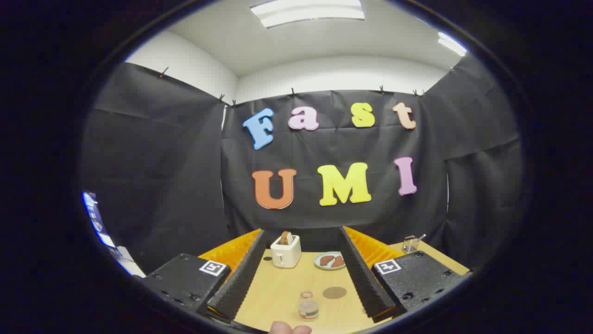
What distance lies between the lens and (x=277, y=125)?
110.1 centimetres

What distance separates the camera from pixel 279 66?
1.645 meters

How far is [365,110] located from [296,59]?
1.545 meters

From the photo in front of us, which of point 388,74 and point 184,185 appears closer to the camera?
point 184,185

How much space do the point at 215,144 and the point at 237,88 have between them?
1.317 m

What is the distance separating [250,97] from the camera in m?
1.582

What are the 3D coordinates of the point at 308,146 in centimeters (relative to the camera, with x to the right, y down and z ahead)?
(5.5, -20.7, 103.6)

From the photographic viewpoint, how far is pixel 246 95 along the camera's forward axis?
160.9cm

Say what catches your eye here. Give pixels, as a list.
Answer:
- round brown coaster [334, 292]
- pale wooden table [277, 297]
- small clear glass bottle [308, 306]

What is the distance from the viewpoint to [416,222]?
83.3 centimetres

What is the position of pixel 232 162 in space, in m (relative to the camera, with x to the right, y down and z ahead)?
(-0.501, -0.091, 1.039)

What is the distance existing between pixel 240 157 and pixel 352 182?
81.8cm

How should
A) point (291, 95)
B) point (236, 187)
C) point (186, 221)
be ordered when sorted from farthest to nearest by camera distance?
point (291, 95)
point (236, 187)
point (186, 221)

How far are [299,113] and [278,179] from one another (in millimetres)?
610

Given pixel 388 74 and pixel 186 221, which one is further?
pixel 388 74

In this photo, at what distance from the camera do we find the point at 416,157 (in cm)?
90.8

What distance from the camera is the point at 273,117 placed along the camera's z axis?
1.122 meters

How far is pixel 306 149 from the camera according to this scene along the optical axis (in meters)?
1.034
